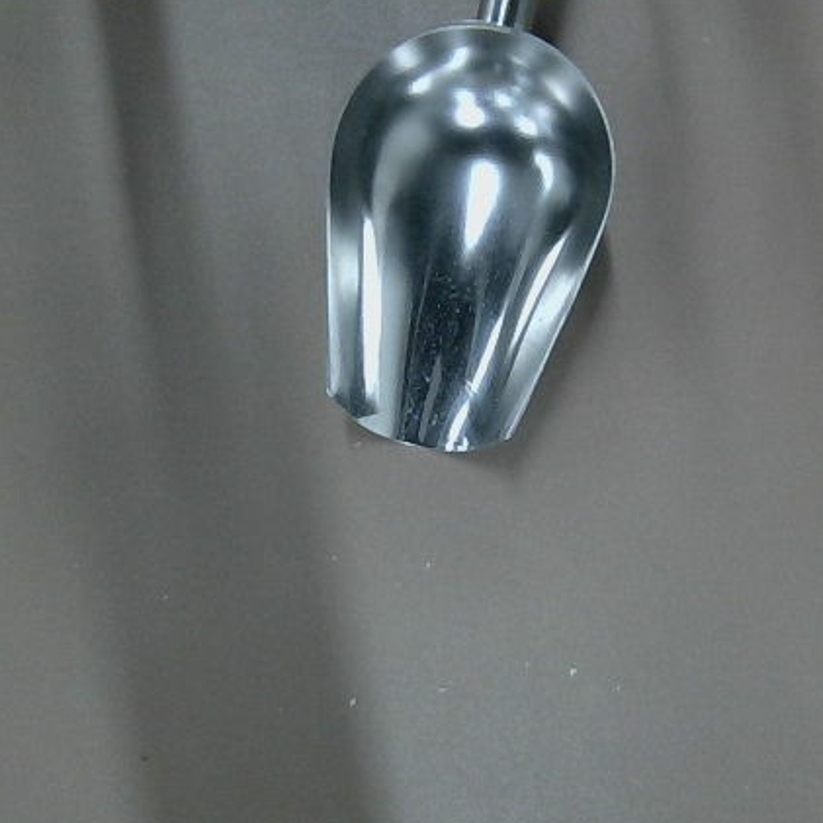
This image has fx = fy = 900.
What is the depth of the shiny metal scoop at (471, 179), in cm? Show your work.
Actual span ≈ 14.6 cm
Endpoints: (471, 22), (471, 448)
Apparent span = 448 - 22 = 426 px
Distance = focal length × actual span / apparent span = 900 × 14.6 / 426 = 30.8 cm
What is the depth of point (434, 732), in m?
0.346
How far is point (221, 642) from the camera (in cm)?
34.5
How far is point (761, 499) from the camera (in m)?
0.342
